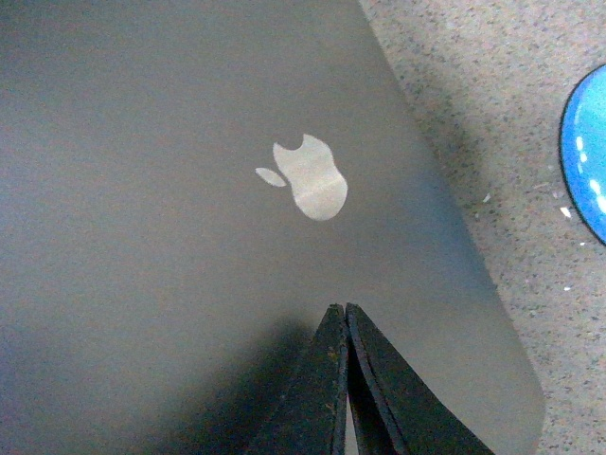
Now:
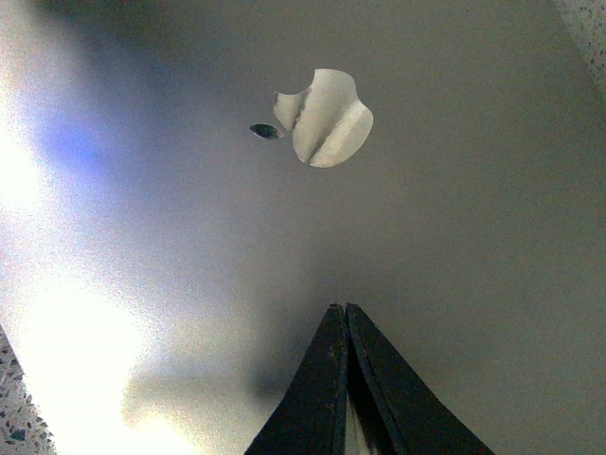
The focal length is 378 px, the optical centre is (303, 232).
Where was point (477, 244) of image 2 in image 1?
hidden
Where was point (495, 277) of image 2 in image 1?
hidden
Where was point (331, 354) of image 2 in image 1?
on the gripper
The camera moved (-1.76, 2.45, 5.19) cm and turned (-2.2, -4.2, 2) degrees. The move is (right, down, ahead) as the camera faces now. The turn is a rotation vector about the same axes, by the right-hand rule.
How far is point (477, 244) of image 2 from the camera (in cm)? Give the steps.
Match in image 1: hidden, so can't triangulate
Depth ≈ 12.4 cm
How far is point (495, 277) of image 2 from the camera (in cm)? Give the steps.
Match in image 1: hidden, so can't triangulate
Depth ≈ 12.3 cm
